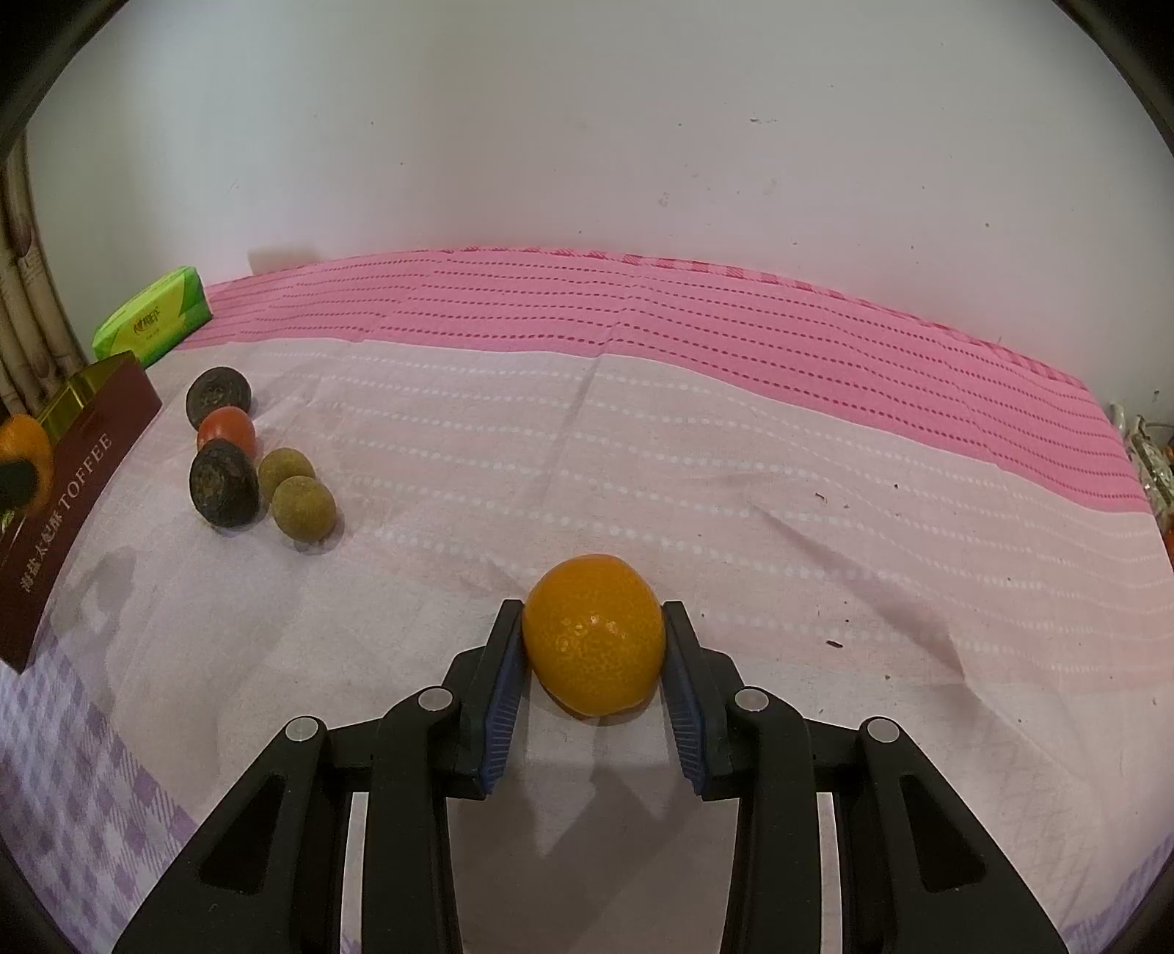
[request] With the photo rotated by two full turns, is the orange at x=593, y=627 to the left or right of the red tomato at x=230, y=422?
[reply] right
[request] Should I advise someone starting from the orange at x=593, y=627 to search to the right in the image for the red tomato at x=230, y=422?
[reply] no
[request] With the gripper at the image centre, which of its sides is less likely to bump the cloth at x=907, y=521, right or left?
[reply] left
[request] If the left and right halves of the photo were swapped, would the part of the cloth at x=907, y=521 end up in the left half?
[reply] yes
